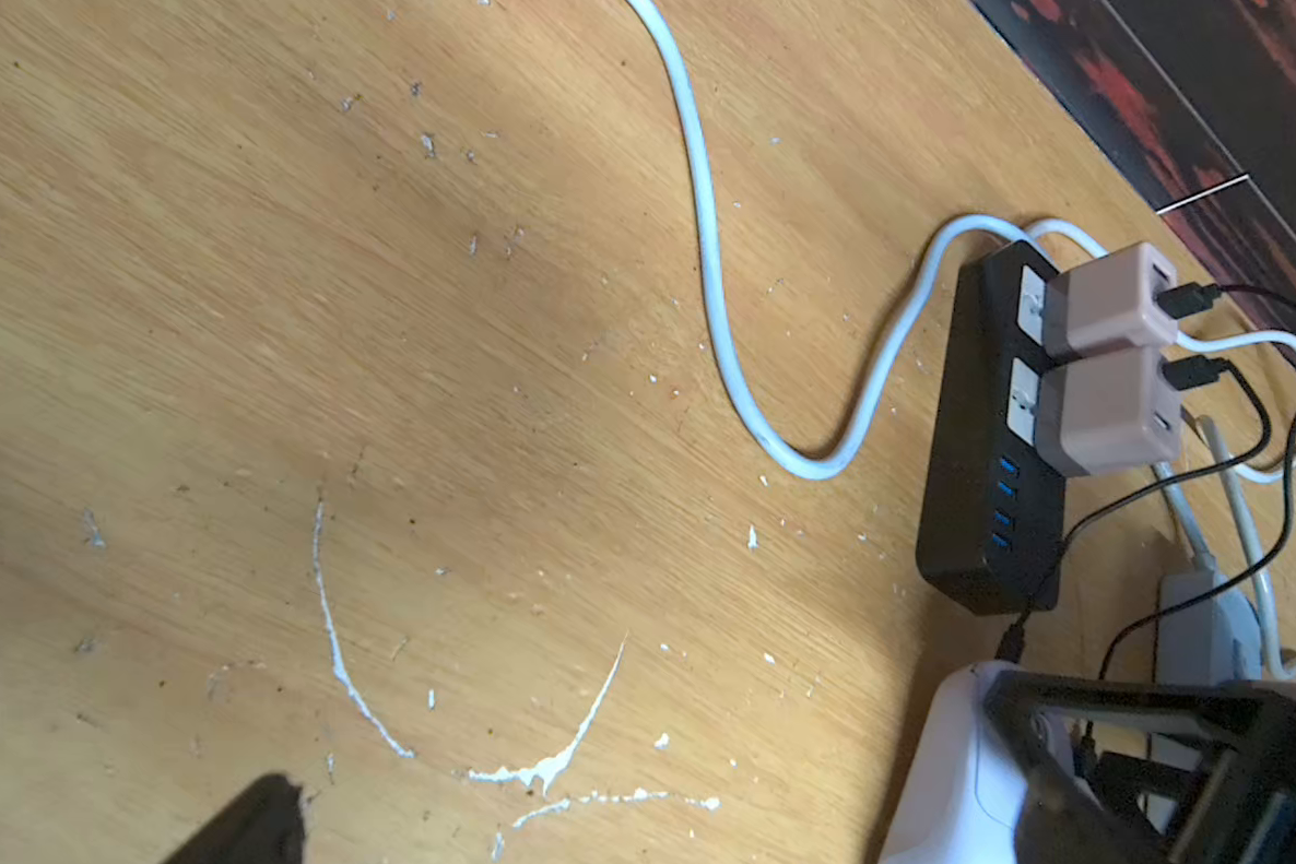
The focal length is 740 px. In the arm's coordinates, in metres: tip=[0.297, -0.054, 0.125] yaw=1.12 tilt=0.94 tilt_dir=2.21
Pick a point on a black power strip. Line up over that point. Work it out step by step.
Black power strip: pixel (992, 488)
Where the gripper would land: (400, 731)
Gap right in the picture ≈ 0.212 m
Gap up in the picture ≈ 0.075 m
Picture right, in the arm's axes = (cos(yaw), sin(yaw)) = (cos(1.12), sin(1.12)) = (0.436, 0.900)
Picture up, in the arm's axes = (-sin(yaw), cos(yaw)) = (-0.900, 0.436)
Move = gap right · picture right + gap up · picture up = 0.212 · (0.436, 0.900) + 0.075 · (-0.900, 0.436) = (0.025, 0.224) m
Goal = tip + move = (0.297, -0.054) + (0.025, 0.224) = (0.322, 0.170) m
Length of the move = √(0.025² + 0.224²) = 0.225 m
Already lined up (within 0.02 m)? 0.225 ≥ 0.02, so no
